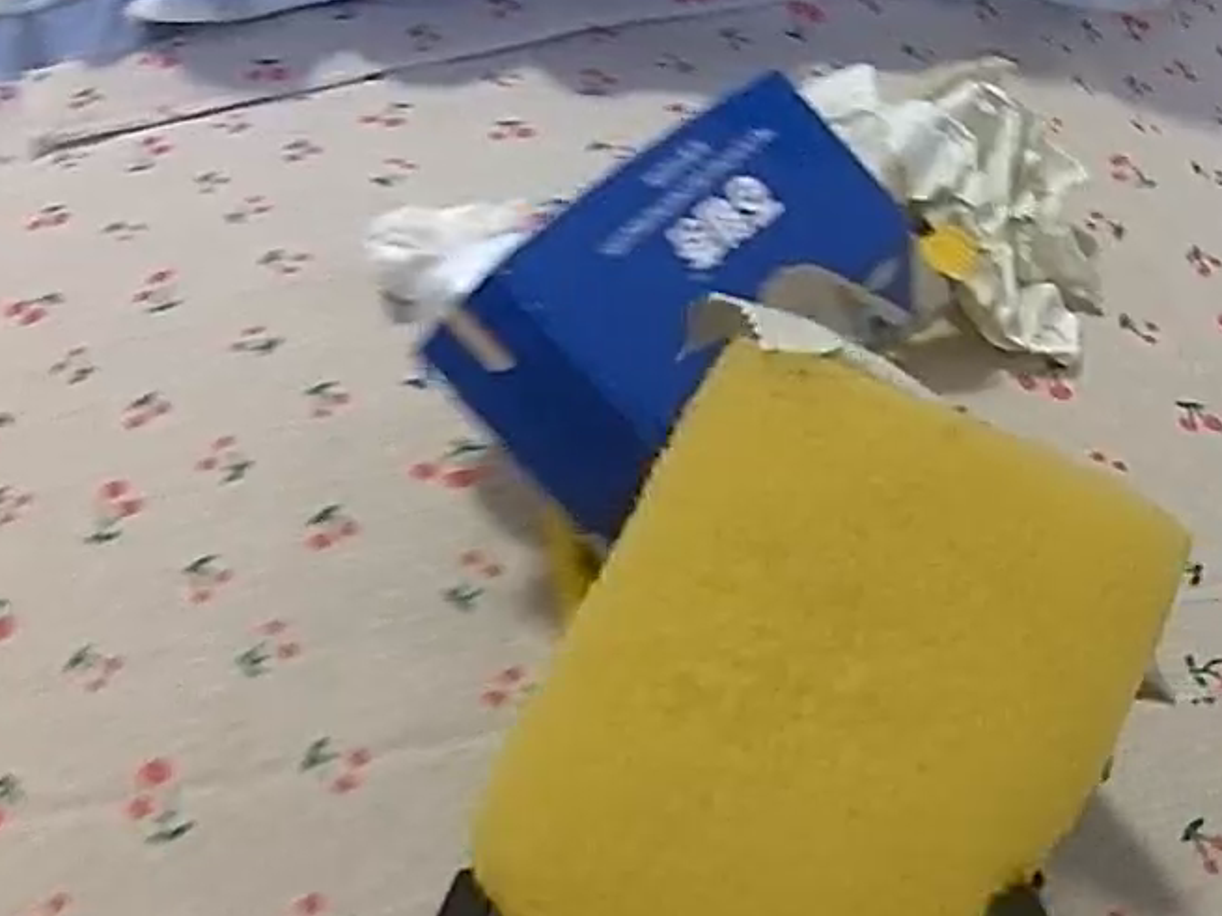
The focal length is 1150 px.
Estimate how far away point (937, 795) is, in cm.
11.7
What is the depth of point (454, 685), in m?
0.221
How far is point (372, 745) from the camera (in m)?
0.212
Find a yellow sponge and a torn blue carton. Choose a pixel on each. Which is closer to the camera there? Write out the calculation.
Yellow sponge: at (842, 683), depth ~ 12.0 cm
Torn blue carton: at (573, 355), depth ~ 19.0 cm
Depths: 12.0 < 19.0
Closer to the camera: yellow sponge
